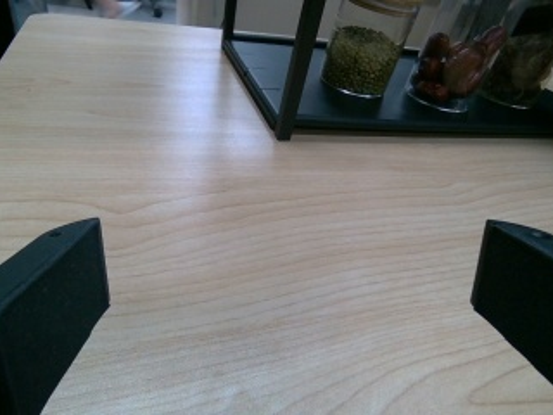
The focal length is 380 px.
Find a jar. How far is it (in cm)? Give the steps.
Location: (374, 21)
Edge pixels: (334, 31), (399, 52)
Size in the image = sqrt((399 - 334)^2 + (52 - 31)^2) = 68 px
Real size ≈ 5.9 cm
Depth = focal length * real size / size in the image = 380 * 5.9 / 68 = 33.0 cm
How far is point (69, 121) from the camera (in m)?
0.24
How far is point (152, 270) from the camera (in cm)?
16.1
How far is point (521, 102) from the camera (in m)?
0.38
